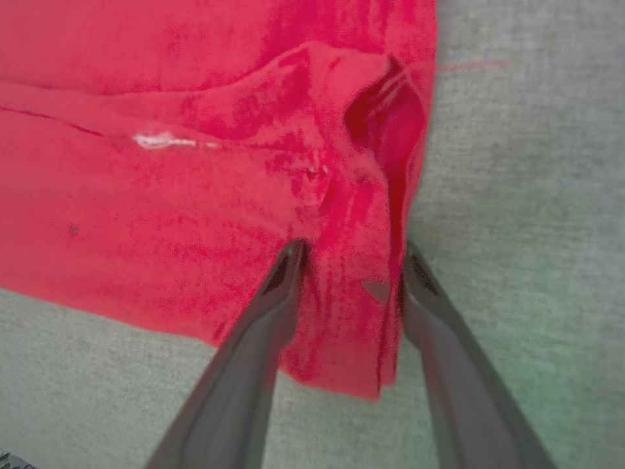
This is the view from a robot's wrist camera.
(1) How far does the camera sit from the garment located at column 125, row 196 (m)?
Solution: 0.12 meters
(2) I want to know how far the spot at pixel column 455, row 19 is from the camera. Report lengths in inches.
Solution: 3 inches
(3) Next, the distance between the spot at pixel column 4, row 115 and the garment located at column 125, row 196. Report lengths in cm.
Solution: 7 centimeters
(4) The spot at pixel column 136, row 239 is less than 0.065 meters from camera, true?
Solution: no
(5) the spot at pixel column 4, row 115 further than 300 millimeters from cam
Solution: no
